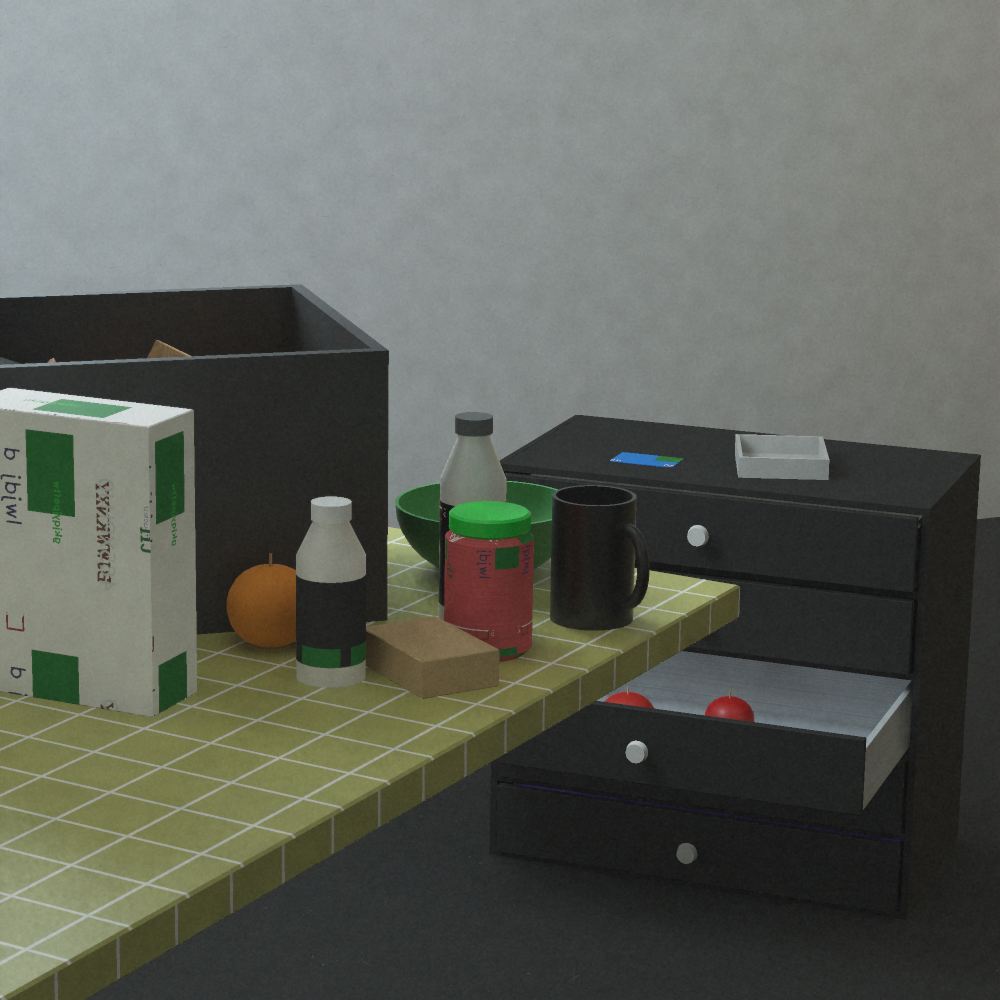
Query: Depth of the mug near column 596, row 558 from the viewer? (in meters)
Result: about 2.19 m
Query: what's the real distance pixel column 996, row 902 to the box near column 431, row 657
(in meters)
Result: about 1.80 m
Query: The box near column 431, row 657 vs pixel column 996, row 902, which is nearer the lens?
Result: the box near column 431, row 657
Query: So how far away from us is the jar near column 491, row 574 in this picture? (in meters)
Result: about 2.10 m
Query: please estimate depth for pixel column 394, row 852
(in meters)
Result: about 3.78 m
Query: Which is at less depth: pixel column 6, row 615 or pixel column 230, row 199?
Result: pixel column 6, row 615
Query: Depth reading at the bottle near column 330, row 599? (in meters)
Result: about 2.04 m
